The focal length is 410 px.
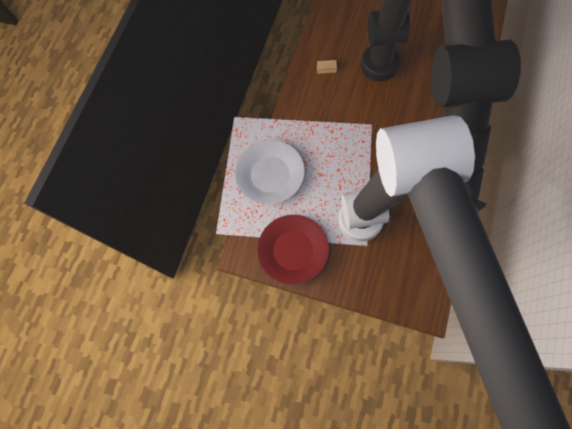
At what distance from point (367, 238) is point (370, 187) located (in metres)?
0.308

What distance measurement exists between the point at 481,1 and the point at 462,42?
5.3 centimetres

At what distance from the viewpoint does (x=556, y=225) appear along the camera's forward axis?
2.785 feet

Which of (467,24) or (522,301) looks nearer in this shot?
(467,24)

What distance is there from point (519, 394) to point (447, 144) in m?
0.254

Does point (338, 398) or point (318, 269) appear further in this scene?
point (338, 398)

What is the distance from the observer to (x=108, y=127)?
0.995 metres

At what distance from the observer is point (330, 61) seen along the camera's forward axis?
110.4 cm

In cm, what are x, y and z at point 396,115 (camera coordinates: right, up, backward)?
(28.5, 25.5, -106.2)

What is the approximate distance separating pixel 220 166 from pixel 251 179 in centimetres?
81.1

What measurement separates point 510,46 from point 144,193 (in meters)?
1.036

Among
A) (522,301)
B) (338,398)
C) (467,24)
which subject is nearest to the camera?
(467,24)

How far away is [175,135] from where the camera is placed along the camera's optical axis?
1.345m

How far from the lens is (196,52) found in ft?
4.363

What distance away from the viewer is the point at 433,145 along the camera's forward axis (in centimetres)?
43.3

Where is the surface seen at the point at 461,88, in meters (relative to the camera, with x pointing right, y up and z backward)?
(0.214, 0.153, -0.502)

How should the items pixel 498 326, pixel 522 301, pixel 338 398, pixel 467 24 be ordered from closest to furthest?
pixel 498 326 → pixel 467 24 → pixel 522 301 → pixel 338 398

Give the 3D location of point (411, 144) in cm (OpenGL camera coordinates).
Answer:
(13.2, 7.4, -43.6)

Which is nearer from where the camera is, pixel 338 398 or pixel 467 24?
pixel 467 24

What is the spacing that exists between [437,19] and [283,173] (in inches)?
24.59

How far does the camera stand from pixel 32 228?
176.8 cm

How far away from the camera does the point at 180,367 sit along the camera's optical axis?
5.088 feet

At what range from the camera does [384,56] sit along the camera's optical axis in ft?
3.379
